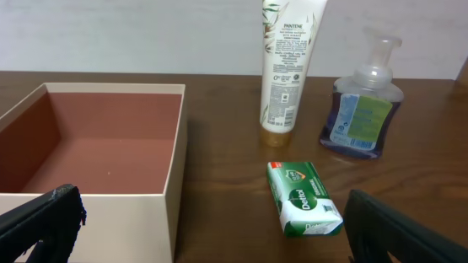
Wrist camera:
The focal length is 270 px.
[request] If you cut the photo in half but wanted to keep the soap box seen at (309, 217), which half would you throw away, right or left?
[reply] Left.
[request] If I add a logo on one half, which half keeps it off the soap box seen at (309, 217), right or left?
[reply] Left.
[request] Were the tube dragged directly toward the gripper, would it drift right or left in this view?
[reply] Left.
